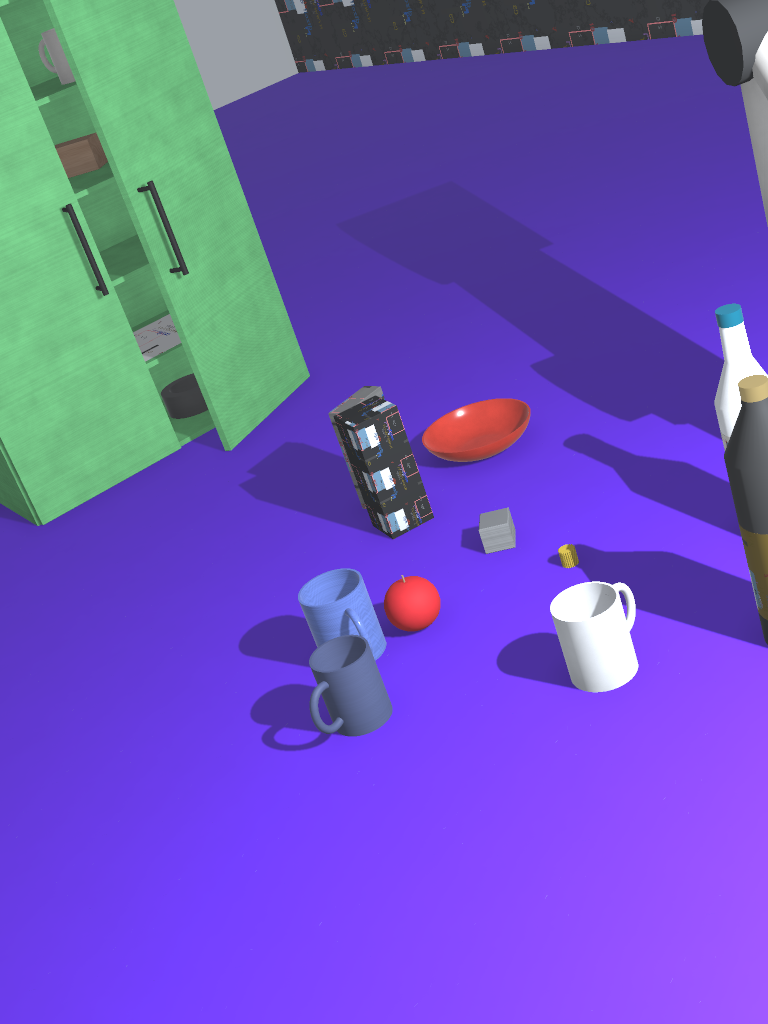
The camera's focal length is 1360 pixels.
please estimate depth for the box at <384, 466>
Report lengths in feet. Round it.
6
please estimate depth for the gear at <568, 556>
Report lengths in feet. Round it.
6
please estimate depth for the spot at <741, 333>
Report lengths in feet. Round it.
5
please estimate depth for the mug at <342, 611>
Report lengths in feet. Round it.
6
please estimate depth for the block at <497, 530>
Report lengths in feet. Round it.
6
